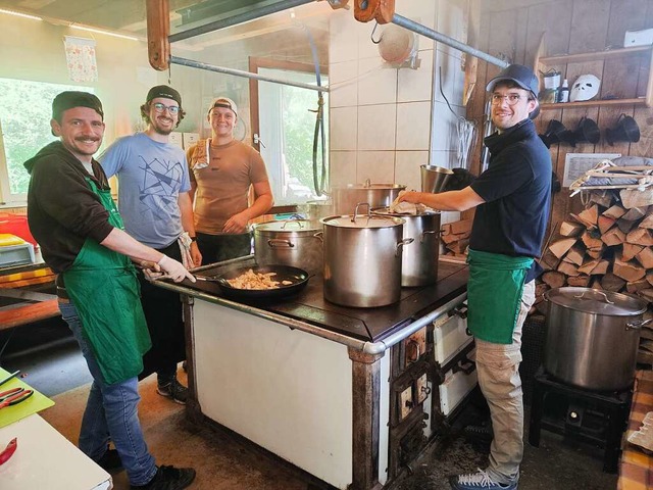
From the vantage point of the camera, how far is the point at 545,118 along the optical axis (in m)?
3.02

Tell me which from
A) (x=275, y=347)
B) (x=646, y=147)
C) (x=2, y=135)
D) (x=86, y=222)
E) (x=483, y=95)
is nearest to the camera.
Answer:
(x=86, y=222)

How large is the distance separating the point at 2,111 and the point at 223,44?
236 cm

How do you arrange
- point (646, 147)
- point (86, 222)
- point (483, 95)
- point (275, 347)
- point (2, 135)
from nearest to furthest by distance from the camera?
point (86, 222), point (275, 347), point (646, 147), point (483, 95), point (2, 135)

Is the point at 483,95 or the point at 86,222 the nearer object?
the point at 86,222

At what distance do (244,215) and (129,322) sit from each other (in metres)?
1.10

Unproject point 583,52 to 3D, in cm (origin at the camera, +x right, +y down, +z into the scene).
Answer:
(159, -119, 280)

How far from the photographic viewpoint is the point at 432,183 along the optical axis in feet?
7.91

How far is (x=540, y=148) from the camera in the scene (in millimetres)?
1810

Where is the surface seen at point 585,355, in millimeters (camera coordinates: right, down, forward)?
(1254, 537, 2189)

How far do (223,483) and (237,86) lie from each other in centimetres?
452

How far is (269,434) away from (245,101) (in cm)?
425

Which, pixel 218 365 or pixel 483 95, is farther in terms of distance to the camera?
pixel 483 95

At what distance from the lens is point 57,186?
62.0 inches

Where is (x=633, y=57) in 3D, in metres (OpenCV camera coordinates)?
(1.82, -1.11, 2.68)

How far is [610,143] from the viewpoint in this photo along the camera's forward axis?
2.81 metres

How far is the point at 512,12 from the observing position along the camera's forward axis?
3074 mm

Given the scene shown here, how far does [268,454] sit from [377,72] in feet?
8.02

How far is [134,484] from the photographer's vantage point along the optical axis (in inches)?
75.6

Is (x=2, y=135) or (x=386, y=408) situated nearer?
(x=386, y=408)

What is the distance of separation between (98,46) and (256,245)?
12.9ft

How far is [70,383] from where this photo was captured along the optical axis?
10.0 feet

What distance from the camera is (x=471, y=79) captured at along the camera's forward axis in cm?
304
